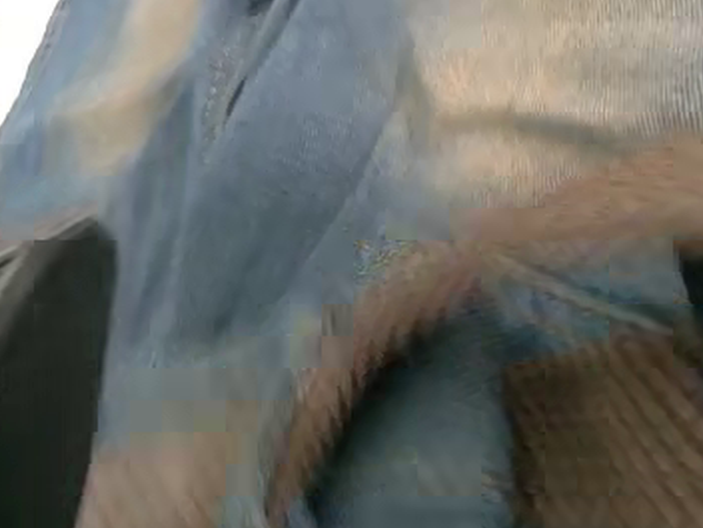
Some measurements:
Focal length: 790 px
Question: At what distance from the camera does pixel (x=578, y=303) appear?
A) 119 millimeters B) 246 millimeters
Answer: A

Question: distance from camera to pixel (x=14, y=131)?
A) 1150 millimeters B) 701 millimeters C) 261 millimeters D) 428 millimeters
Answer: D

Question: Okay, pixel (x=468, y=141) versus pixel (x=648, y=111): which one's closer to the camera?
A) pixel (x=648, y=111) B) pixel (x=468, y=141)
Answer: A

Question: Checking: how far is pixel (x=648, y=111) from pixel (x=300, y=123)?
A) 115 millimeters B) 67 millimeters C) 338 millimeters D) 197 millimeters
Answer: A

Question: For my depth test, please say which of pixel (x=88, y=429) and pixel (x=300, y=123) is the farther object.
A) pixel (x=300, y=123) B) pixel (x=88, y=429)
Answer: A

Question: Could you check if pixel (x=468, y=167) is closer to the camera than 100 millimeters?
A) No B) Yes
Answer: A

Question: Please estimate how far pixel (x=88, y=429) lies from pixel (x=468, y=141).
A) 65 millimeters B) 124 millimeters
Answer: B

